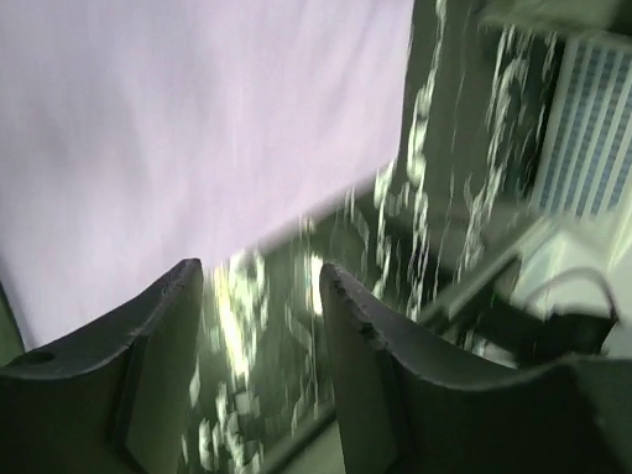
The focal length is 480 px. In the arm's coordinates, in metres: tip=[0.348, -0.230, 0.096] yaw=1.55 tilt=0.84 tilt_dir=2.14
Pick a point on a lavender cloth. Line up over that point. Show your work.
Lavender cloth: at (147, 86)
Spot straight below the gripper: (135, 197)
Offset right in the image ≈ 0.010 m
Offset up in the image ≈ 0.044 m
Image right, in the arm's axes = (cos(yaw), sin(yaw)) = (cos(1.55), sin(1.55)) = (0.021, 1.000)
Image up, in the arm's axes = (-sin(yaw), cos(yaw)) = (-1.000, 0.021)
Move = offset right × image right + offset up × image up = 0.010 × (0.021, 1.000) + 0.044 × (-1.000, 0.021) = (-0.044, 0.011) m
Target = tip + move = (0.348, -0.230) + (-0.044, 0.011) = (0.304, -0.219) m
Length of the move = √((-0.044)² + 0.011²) = 0.045 m
Lined up to begin with (within 0.02 m)? 0.045 ≥ 0.02, so no
